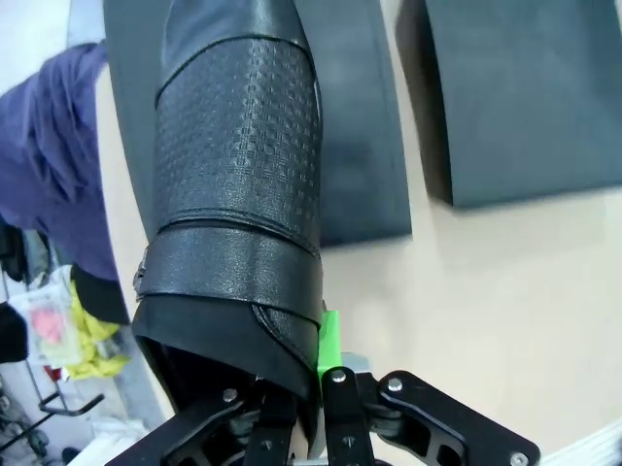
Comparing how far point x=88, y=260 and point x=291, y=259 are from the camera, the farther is point x=88, y=260.
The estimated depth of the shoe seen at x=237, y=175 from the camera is 0.110 m.
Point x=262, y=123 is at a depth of 0.115 m.
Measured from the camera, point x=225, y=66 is 0.116 m away.
